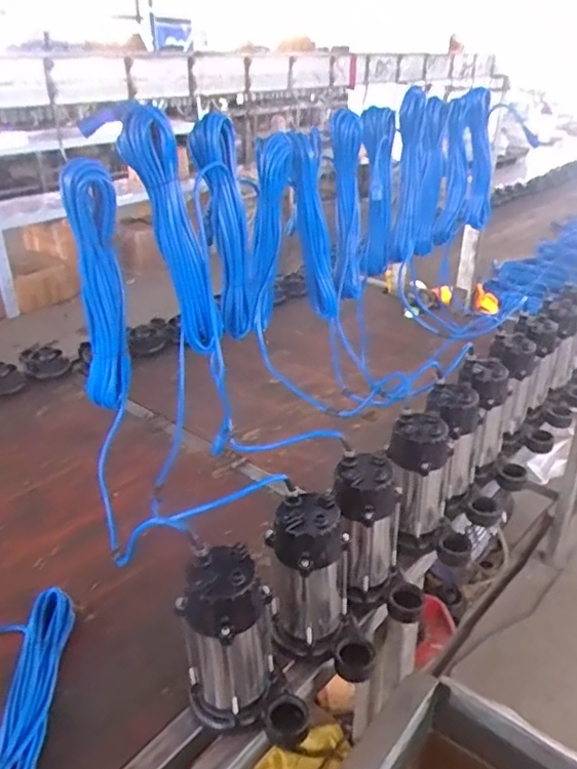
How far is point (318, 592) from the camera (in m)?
0.773
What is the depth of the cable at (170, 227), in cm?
92.4
